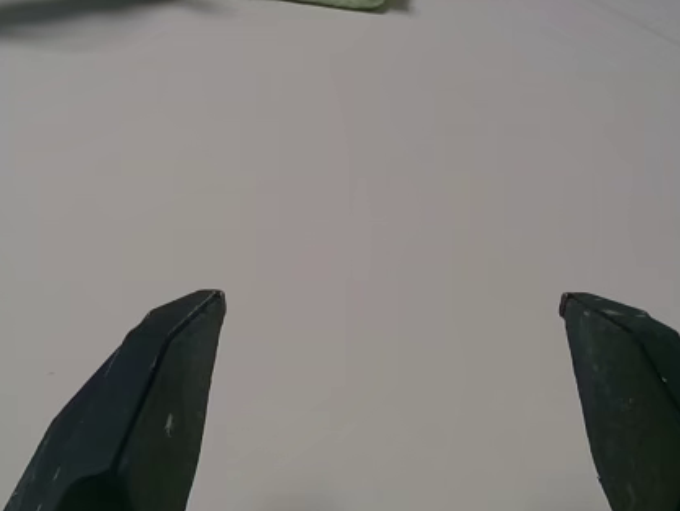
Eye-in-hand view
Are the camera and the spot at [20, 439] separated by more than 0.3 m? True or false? false
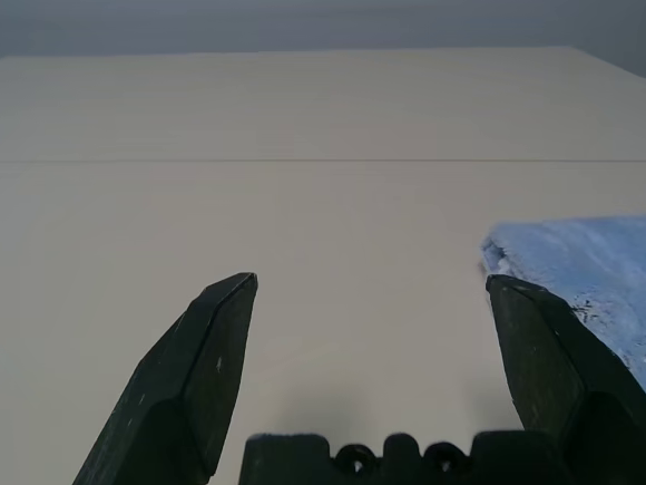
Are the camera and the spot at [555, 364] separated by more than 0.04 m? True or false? true
